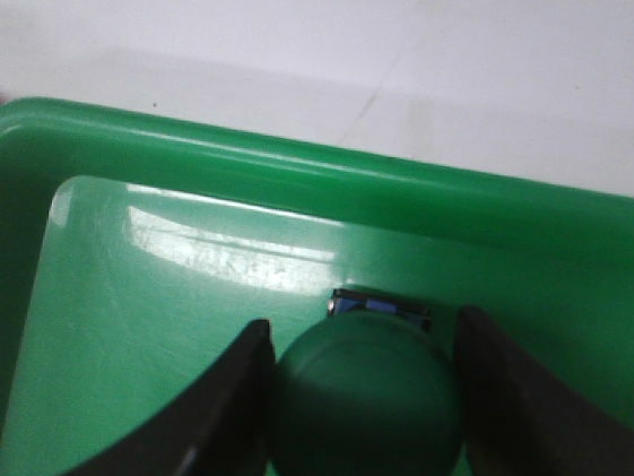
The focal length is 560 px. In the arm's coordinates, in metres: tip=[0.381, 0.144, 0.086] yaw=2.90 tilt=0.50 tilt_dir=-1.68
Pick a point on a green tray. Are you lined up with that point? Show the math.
Green tray: at (604, 284)
Where the gripper would land: (372, 356)
Gap right in the image ≈ 0.071 m
Gap up in the image ≈ 0.012 m
Image right, in the arm's axes = (cos(yaw), sin(yaw)) = (cos(2.90), sin(2.90)) = (-0.971, 0.239)
Image up, in the arm's axes = (-sin(yaw), cos(yaw)) = (-0.239, -0.971)
Move = gap right × image right + gap up × image up = 0.071 × (-0.971, 0.239) + 0.012 × (-0.239, -0.971) = (-0.072, 0.005) m
Goal = tip + move = (0.381, 0.144) + (-0.072, 0.005) = (0.309, 0.149) m
Length of the move = √((-0.072)² + 0.005²) = 0.072 m
Lined up (within 0.02 m)? 0.072 ≥ 0.02, so no
